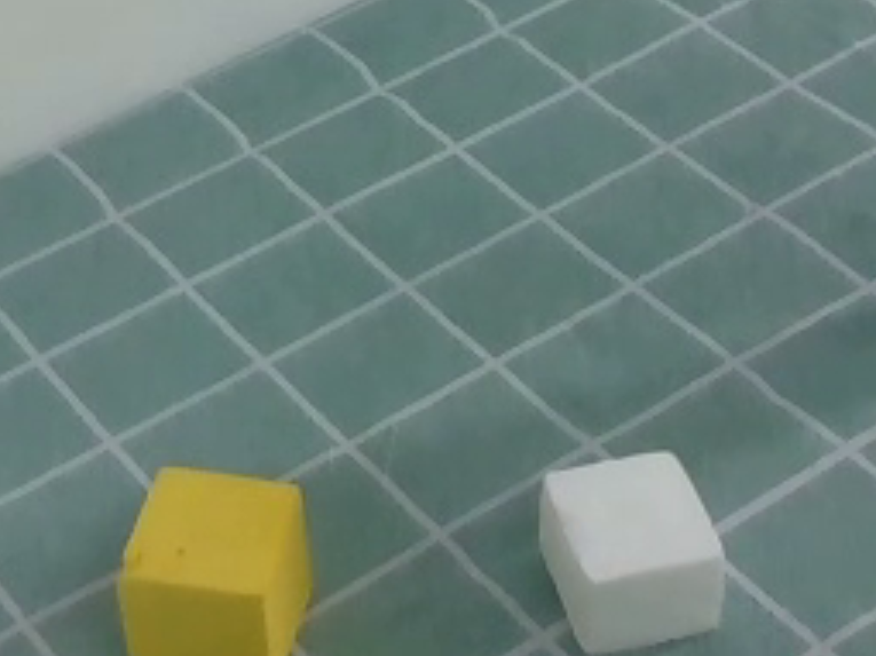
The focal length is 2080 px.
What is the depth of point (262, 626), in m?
0.478
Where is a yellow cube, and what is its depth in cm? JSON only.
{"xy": [214, 582], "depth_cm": 47.5}
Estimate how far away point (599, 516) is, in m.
0.484
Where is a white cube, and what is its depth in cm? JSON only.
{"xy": [626, 534], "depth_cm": 48.0}
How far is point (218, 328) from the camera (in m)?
0.600
